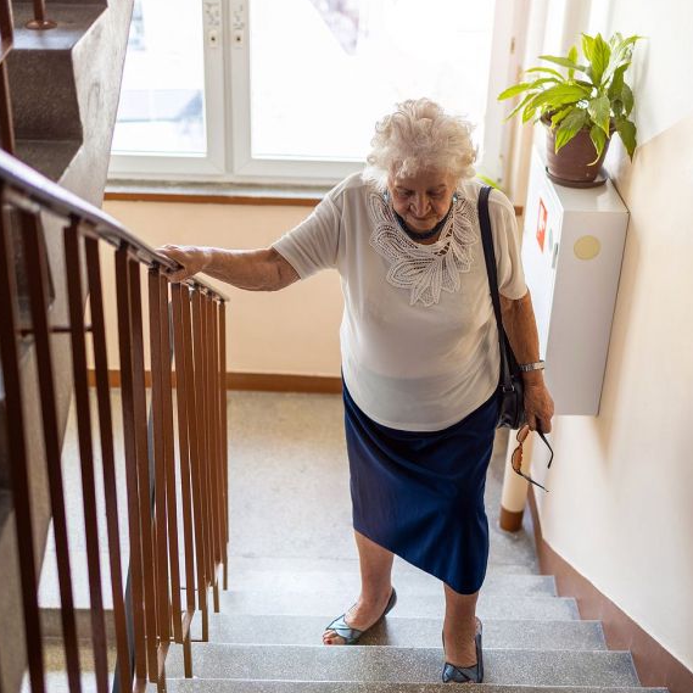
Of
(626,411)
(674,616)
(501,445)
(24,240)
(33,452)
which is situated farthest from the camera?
(501,445)

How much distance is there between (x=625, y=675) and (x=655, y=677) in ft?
0.52

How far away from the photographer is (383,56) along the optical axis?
424 centimetres

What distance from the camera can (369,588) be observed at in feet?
8.94

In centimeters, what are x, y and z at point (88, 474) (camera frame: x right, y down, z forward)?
(-38, 19, 143)

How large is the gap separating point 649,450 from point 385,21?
8.08 ft

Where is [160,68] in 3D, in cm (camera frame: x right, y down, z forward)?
(-82, -123, 427)

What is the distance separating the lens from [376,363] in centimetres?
226

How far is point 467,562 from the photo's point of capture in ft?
7.93

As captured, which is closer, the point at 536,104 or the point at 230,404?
the point at 536,104

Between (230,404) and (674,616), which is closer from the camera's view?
(674,616)

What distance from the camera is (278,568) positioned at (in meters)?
3.60

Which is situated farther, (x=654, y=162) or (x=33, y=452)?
(x=654, y=162)

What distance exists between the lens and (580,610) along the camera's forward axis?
3.03 m

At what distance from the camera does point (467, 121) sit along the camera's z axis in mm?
2076

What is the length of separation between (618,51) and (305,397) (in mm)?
2517

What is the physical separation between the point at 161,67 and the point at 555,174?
85.5 inches

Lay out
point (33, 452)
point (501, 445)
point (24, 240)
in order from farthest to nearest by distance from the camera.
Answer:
point (501, 445) → point (33, 452) → point (24, 240)

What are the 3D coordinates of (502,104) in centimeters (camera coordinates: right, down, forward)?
(69, -107, 425)

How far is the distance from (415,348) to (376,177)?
40 centimetres

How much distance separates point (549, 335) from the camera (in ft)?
9.22

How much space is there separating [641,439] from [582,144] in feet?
2.74

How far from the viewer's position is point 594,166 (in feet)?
9.04
